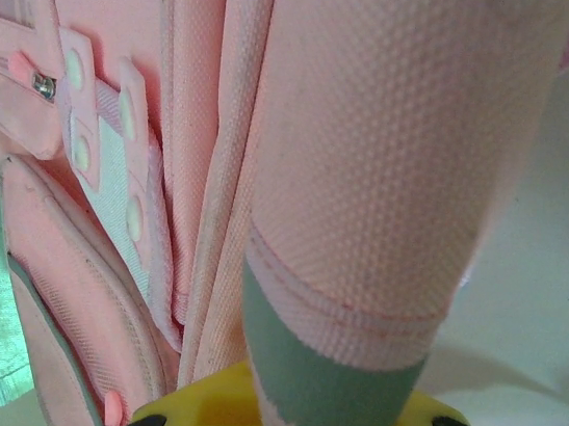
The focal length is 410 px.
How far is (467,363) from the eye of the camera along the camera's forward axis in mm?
150

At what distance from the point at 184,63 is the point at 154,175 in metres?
0.04

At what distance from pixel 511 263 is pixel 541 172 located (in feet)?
0.10

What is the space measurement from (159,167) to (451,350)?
0.13 meters

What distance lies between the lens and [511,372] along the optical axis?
0.14 meters

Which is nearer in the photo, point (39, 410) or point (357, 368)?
point (357, 368)

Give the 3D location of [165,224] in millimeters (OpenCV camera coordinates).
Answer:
(-42, 4, 146)

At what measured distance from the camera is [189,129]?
12.8 cm

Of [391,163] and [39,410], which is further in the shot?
[39,410]

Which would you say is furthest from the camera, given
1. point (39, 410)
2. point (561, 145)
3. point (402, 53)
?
point (39, 410)

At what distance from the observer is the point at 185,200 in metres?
0.14

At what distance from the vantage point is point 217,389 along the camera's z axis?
7.2 cm

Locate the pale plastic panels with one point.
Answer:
(134, 218)

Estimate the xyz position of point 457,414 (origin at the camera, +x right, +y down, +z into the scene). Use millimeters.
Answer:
(28, 33, 65)

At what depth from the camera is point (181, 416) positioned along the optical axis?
0.208 ft

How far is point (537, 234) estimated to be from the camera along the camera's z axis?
12.1 centimetres

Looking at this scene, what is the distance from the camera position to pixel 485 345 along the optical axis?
0.468 feet
